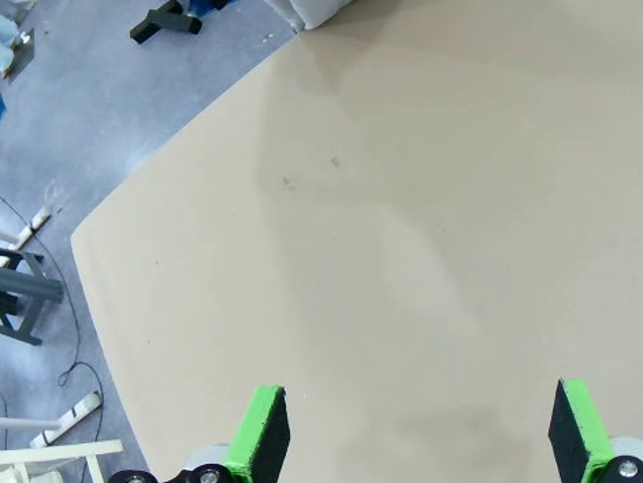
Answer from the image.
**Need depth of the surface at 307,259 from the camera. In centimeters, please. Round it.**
49

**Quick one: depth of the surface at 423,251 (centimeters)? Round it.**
45

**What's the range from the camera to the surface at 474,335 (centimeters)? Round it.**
41

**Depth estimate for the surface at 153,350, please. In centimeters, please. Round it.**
54

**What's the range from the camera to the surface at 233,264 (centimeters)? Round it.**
53

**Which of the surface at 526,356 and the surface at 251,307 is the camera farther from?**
surface at 251,307

